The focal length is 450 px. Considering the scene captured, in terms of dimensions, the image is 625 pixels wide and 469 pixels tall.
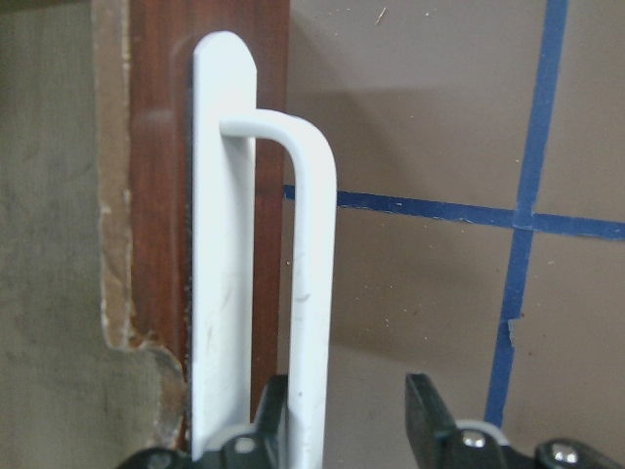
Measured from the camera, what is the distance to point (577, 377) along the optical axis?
0.776 feet

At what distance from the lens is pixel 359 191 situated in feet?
0.917

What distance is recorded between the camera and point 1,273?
0.775ft

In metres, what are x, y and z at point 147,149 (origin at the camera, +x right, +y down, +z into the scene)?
(-0.043, -0.023, 0.118)

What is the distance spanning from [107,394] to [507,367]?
207mm

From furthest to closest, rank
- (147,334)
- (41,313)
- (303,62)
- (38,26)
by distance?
1. (303,62)
2. (41,313)
3. (38,26)
4. (147,334)

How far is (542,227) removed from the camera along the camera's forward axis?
0.237 meters

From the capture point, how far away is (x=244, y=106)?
0.144 m

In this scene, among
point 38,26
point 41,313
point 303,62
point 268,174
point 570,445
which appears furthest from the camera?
point 303,62

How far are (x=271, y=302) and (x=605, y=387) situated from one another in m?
0.179

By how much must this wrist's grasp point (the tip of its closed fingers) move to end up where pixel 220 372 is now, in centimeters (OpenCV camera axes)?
(-4.2, -1.4, -1.4)

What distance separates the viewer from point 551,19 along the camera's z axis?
225 millimetres

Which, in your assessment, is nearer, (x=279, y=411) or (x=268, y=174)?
(x=279, y=411)

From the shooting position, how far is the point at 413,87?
0.849ft

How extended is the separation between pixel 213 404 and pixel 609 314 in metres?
0.199

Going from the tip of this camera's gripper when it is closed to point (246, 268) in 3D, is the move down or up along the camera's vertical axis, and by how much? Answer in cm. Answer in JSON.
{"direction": "up", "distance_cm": 4.7}

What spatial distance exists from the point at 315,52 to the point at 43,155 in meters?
0.165

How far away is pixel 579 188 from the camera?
22.8cm

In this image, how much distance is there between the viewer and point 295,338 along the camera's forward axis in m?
0.135

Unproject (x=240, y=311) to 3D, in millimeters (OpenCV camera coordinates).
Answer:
(-25, 25, 154)

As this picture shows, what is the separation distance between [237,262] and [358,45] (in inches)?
7.07

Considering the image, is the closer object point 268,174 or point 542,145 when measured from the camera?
point 268,174

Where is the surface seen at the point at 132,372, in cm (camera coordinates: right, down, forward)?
(-7.8, 5.9, 19.5)

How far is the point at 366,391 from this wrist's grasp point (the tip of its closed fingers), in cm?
13.9

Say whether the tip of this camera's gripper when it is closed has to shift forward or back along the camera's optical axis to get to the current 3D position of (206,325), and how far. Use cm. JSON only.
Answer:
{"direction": "back", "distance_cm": 2.1}

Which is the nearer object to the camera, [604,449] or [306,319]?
[306,319]

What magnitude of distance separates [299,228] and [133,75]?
0.057m
